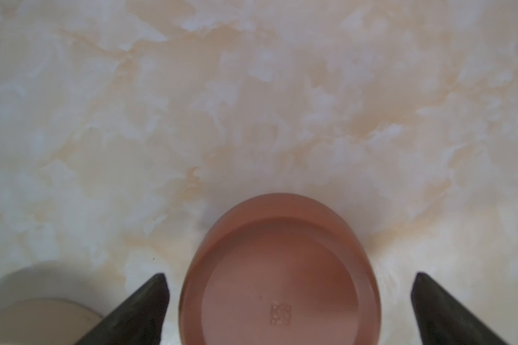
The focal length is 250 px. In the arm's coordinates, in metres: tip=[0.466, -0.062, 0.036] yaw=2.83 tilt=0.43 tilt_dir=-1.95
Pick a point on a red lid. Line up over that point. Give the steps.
Red lid: at (281, 307)
Spot straight below the gripper: (290, 288)
Error right in the image: about -0.004 m
Error up in the image: about -0.008 m
Image right, in the arm's axes = (cos(yaw), sin(yaw)) = (cos(2.83), sin(2.83)) = (-0.952, 0.307)
Image up, in the arm's axes = (-sin(yaw), cos(yaw)) = (-0.307, -0.952)
Move = error right * image right + error up * image up = -0.004 * (-0.952, 0.307) + (-0.008) * (-0.307, -0.952) = (0.006, 0.006) m
New position = tip + move = (0.466, -0.062) + (0.006, 0.006) = (0.472, -0.056) m
Distance to move = sqrt(0.006^2 + 0.006^2) = 0.008 m
Lined up already (within 0.02 m)? 0.008 < 0.02, so yes
